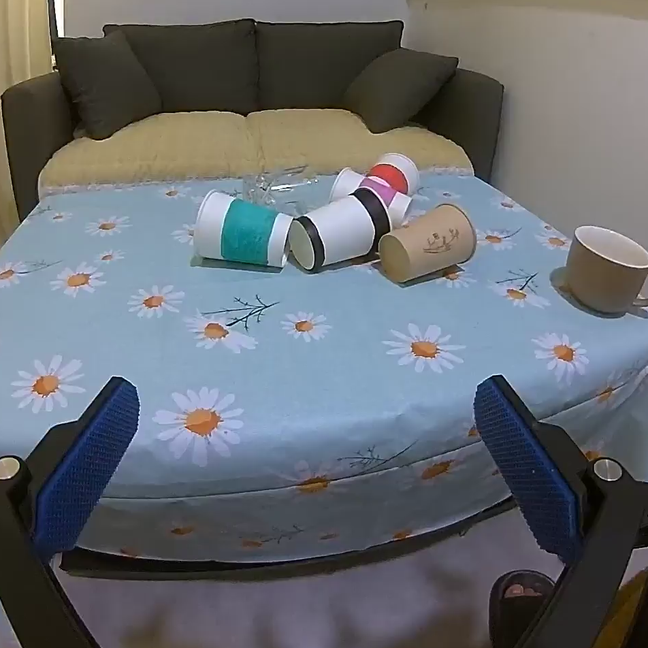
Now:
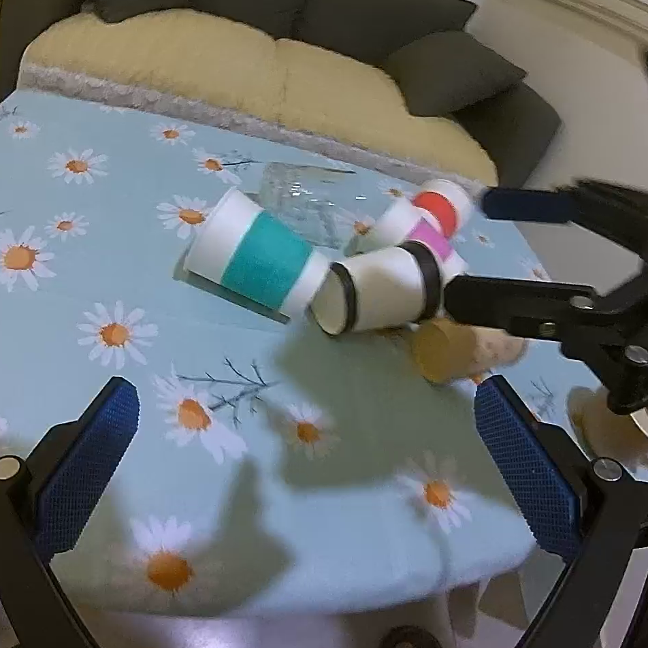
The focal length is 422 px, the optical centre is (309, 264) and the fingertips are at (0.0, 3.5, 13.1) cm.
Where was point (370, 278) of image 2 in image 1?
[329, 221]
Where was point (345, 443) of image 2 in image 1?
[336, 328]
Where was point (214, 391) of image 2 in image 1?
[230, 316]
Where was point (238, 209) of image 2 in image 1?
[218, 201]
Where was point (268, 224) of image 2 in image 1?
[242, 204]
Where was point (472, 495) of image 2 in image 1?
[460, 347]
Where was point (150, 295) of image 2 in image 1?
[175, 277]
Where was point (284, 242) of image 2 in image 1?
[257, 212]
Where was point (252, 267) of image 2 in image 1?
[239, 233]
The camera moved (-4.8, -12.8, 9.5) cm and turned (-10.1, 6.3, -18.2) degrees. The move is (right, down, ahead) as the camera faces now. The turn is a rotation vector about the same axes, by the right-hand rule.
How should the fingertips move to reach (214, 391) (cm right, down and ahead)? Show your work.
In image 1: (230, 316)
Lens distortion: small
Without the rotation = (230, 316) rotated by (10.1, -6.3, 18.2) degrees = (181, 207)
Disparity in y = 207 - 391 = -184 px
Pixels from centre = 207 - 264 = -57 px
Depth = (focal length * move down - pixels from centre * move ahead) / disparity = (422 * (-12.8) - (-57) * 9.5) / (-184) = (-5401.6 - (-541.5)) / (-184) = -4860.1 / (-184) = 26.4 cm
Right of the camera: about -6.2 cm
Down from the camera: about 8.4 cm
From the fingertips = (right, down, depth) - fingertips = (-6.2, 8.4, 26.4) - (0.0, 3.5, 13.1) = (-6.2, 4.9, 13.3) cm
If I closed now, would that point be between the fingertips? no
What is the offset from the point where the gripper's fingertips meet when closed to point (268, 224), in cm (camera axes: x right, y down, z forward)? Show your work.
In image 1: (242, 204)
Lens distortion: small
Without the rotation = (242, 204) rotated by (10.1, -6.3, 18.2) degrees = (226, 97)
Disparity in y = 97 - 224 = -127 px
Pixels from centre = 97 - 264 = -167 px
Depth = (focal length * move down - pixels from centre * move ahead) / disparity = (422 * (-12.8) - (-167) * 9.5) / (-127) = (-5401.6 - (-1586.5)) / (-127) = -3815.1 / (-127) = 30.0 cm
Right of the camera = (x - centre x) * depth / focal length = (268 - 309) * 30.0 / 422 = -2.9 cm
Down from the camera = (y - centre y) * depth / focal length = (224 - 264) * 30.0 / 422 = -2.8 cm
From the fingertips = (right, down, depth) - fingertips = (-2.9, -2.8, 30.0) - (0.0, 3.5, 13.1) = (-2.9, -6.3, 16.9) cm
If I closed now, would that point be between the fingertips? no
